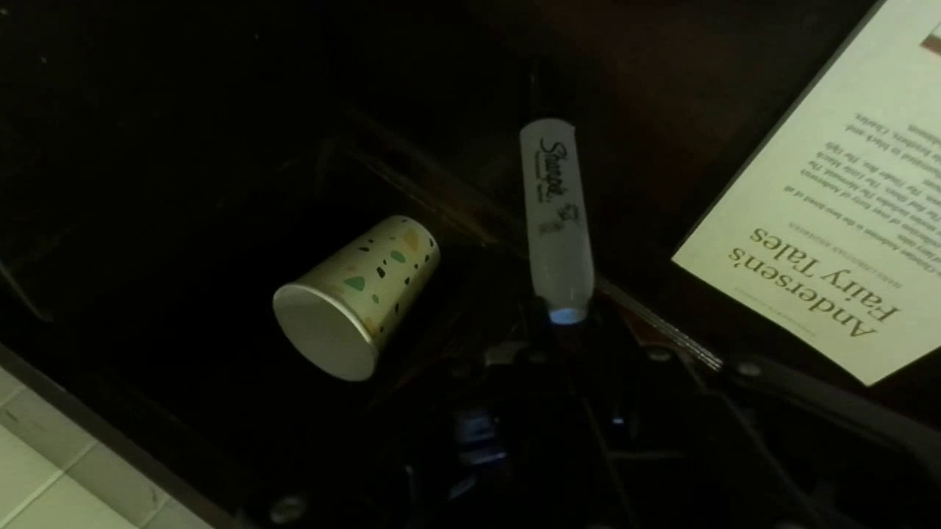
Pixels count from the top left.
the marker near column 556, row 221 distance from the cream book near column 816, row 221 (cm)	17.4
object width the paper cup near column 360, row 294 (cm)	6.9
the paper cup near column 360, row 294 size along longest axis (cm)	12.6
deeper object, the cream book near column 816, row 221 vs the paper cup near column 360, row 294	paper cup
